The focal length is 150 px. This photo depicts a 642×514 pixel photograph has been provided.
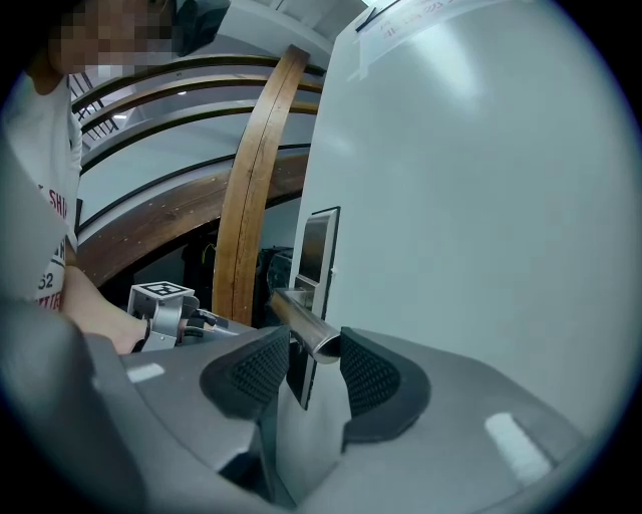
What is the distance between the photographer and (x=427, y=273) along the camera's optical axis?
0.106m

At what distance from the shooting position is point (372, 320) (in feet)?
0.464

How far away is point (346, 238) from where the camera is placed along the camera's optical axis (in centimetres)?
18.8

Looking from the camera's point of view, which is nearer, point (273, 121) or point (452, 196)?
point (452, 196)

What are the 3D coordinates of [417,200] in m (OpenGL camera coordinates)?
(0.088, 0.049, -0.117)

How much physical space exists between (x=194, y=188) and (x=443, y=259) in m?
0.793

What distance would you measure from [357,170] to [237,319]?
61.7 centimetres

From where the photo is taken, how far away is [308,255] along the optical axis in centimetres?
23.2

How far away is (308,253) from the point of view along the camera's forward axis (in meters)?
0.233

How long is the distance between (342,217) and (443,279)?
0.140 m

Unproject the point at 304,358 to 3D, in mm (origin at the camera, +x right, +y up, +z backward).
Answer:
(-24, -159, -205)

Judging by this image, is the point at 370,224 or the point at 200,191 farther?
the point at 200,191

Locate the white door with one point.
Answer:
(471, 200)

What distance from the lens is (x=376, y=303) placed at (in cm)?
14.1

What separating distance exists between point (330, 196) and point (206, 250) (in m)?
1.037

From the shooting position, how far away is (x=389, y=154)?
14.4cm

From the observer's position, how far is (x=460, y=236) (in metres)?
0.087

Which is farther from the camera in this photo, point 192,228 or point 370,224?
point 192,228
